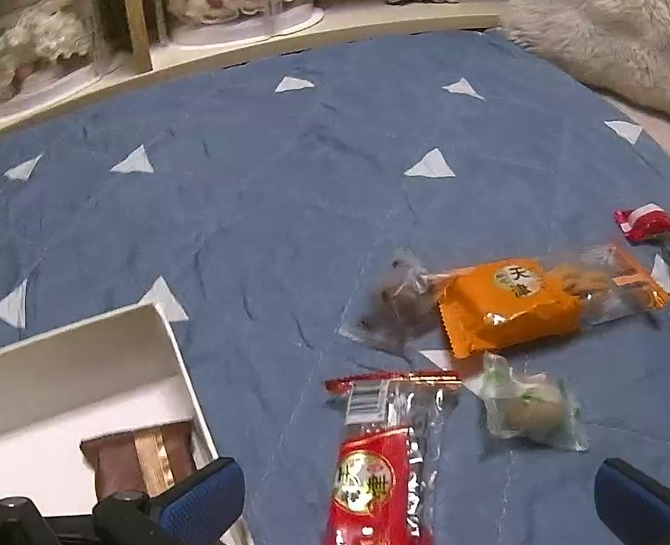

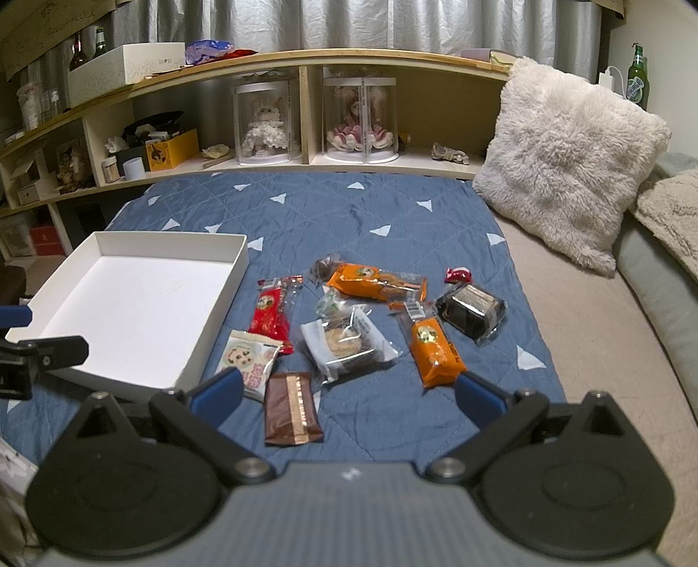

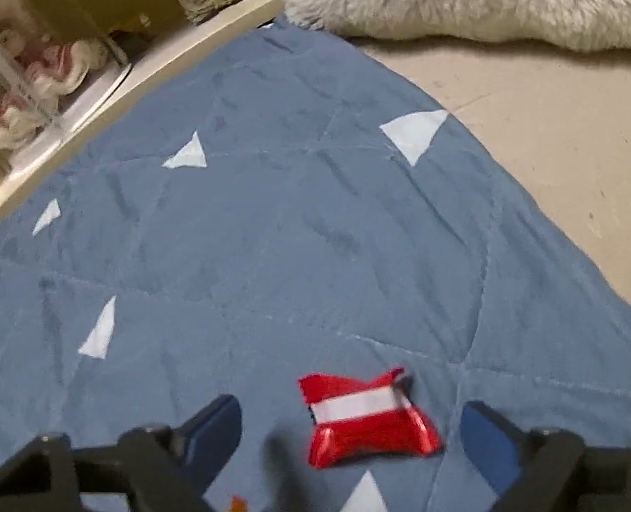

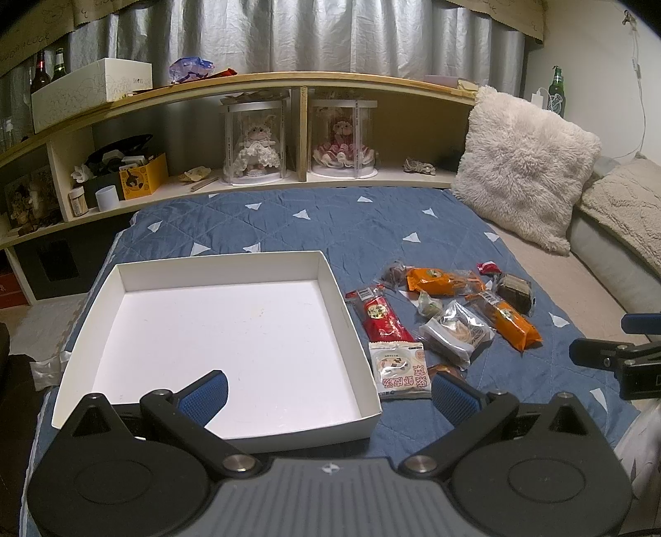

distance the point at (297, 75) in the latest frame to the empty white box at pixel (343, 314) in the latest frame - 56.1cm
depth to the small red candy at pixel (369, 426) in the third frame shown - 14.3cm
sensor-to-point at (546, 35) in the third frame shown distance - 24.0cm
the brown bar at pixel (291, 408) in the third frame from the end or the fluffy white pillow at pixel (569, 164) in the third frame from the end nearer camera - The brown bar
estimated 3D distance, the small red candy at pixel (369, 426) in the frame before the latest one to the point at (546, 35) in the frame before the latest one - 24.7cm
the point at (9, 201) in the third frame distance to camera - 41.9cm
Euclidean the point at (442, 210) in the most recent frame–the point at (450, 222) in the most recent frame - 5.5cm
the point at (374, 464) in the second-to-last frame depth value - 14.5cm
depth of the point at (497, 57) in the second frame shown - 57.0cm
